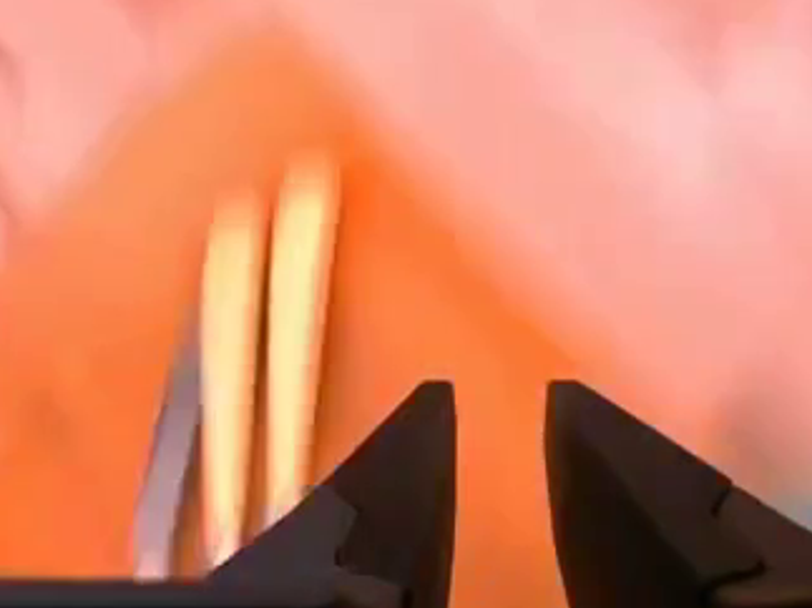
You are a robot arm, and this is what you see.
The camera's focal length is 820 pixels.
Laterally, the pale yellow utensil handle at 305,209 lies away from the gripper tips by 5.0 centimeters to the left.
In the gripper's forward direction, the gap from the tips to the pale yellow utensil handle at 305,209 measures 16.0 centimeters.
